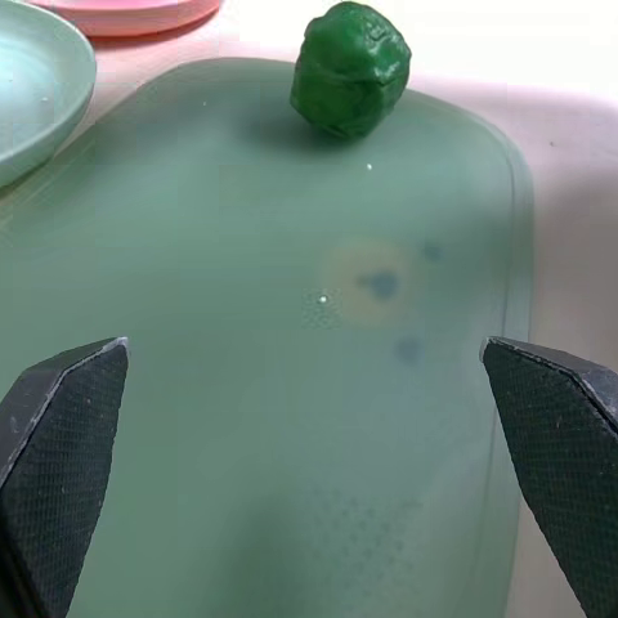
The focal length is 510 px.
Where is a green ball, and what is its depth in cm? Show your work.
Location: (352, 66)
Edge pixels: (299, 56), (405, 86)
Apparent size = √((405 − 299)² + (86 − 56)²) = 110 px
Real size ≈ 5.1 cm
Distance from the camera = focal length × real size / apparent size = 510 × 5.1 / 110 = 23.6 cm
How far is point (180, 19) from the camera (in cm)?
32.1
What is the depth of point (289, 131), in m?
0.259
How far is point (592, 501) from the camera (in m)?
0.068
